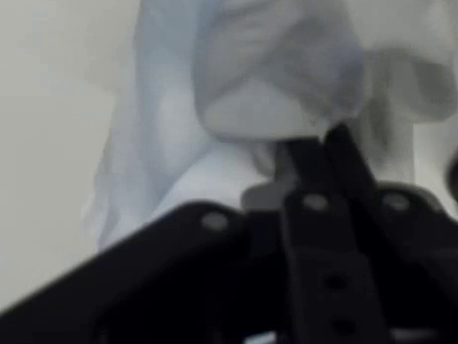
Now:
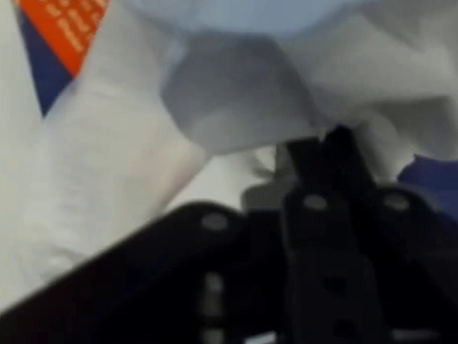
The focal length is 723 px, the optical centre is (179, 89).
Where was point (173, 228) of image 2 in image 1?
on the gripper
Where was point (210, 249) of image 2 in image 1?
on the gripper
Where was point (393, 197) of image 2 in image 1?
on the gripper
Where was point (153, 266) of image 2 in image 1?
on the gripper
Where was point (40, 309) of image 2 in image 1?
on the gripper
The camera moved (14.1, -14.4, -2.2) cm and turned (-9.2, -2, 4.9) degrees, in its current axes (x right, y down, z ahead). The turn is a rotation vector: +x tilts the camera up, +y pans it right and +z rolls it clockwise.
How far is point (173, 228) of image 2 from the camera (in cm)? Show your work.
In image 1: it moves with the camera, so can't triangulate
Depth by eye ≈ 11.8 cm
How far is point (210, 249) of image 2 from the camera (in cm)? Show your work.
In image 1: it moves with the camera, so can't triangulate
Depth by eye ≈ 11.3 cm
